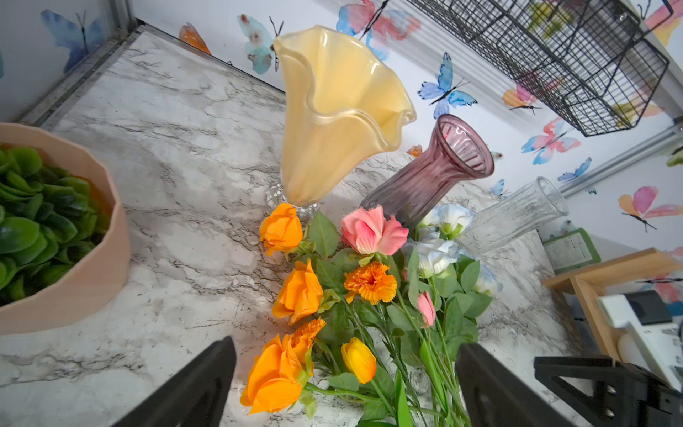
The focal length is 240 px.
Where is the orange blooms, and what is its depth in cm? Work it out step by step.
Pixel: (299, 292)
Endpoints: (284, 284), (320, 302)
Size in pixels = sqrt((320 - 284)^2 + (302 - 284)^2) = 40 px
True size ≈ 5.2 cm
Distance from the camera = focal length * true size / size in pixels = 240 * 5.2 / 40 = 31.2 cm
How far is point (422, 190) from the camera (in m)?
0.351
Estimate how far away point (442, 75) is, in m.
0.508
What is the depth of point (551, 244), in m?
0.783
